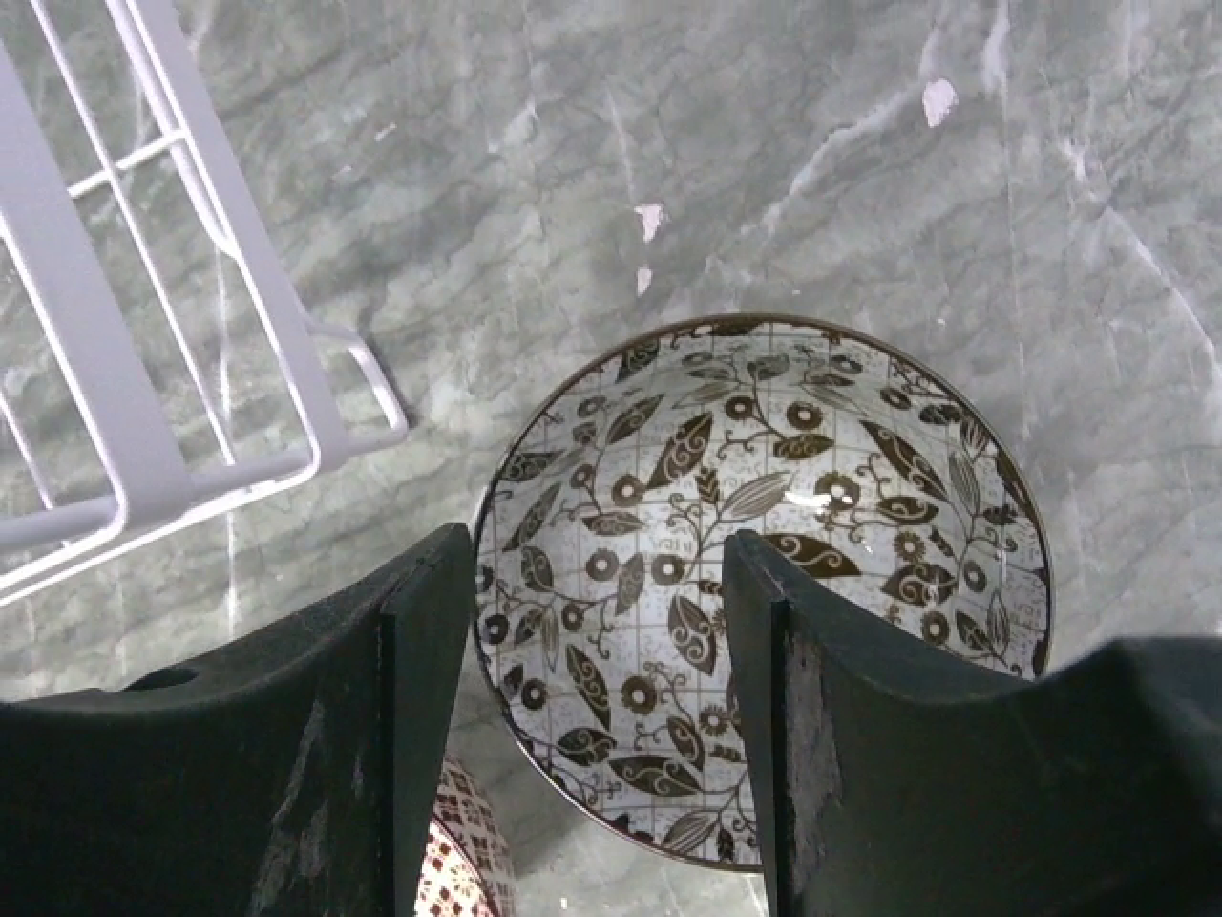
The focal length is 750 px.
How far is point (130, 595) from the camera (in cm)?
24.0
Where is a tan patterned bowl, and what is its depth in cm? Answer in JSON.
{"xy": [799, 430], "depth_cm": 18.6}
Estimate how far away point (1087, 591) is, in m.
0.198
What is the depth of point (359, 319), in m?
0.218
